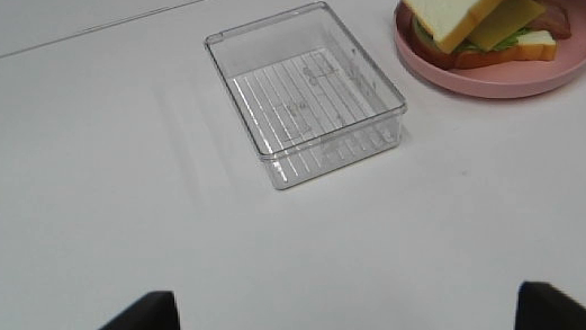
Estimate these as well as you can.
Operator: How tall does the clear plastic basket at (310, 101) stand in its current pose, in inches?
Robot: Its top is 1.8 in up.
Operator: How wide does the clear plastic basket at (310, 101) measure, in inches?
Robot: I'd estimate 5.4 in.
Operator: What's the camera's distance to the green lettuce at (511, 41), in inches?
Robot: Its depth is about 21.6 in.
